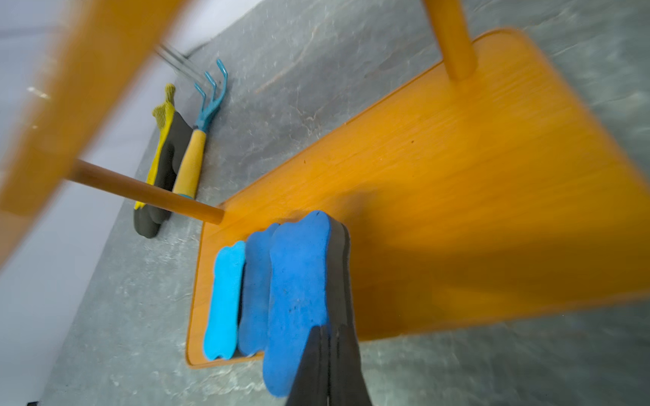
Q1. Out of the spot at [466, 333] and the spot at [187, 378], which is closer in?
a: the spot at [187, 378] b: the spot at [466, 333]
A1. b

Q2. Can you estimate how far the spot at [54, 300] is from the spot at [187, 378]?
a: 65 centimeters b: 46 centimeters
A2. b

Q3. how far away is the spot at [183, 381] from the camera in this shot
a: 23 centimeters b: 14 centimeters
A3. a

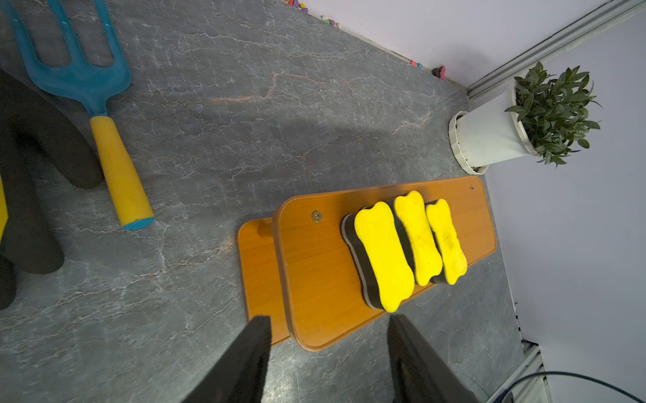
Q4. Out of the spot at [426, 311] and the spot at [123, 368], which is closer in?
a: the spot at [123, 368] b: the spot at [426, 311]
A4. a

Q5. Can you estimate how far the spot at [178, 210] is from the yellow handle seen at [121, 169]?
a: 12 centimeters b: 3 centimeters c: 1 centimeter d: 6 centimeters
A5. d

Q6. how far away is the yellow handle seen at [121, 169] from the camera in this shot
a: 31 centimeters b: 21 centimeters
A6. b

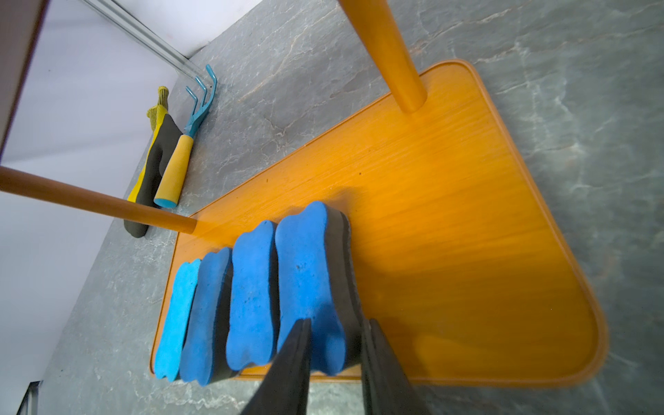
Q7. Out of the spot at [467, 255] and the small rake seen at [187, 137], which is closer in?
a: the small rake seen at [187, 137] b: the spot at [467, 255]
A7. b

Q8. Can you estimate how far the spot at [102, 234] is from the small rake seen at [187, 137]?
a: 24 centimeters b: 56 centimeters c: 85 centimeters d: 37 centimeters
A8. d

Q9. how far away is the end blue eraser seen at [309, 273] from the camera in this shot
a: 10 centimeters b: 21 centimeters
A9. a

